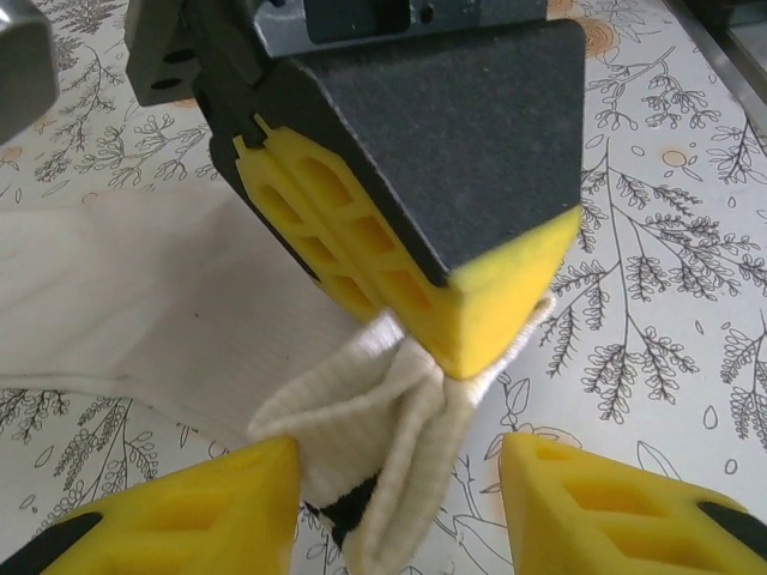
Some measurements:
If the gripper moves 4 cm in the direction it points, is it still short of the cream sock seen at x=168, y=300, or not?
yes

Do we move right or left to line up with the cream sock seen at x=168, y=300?
left

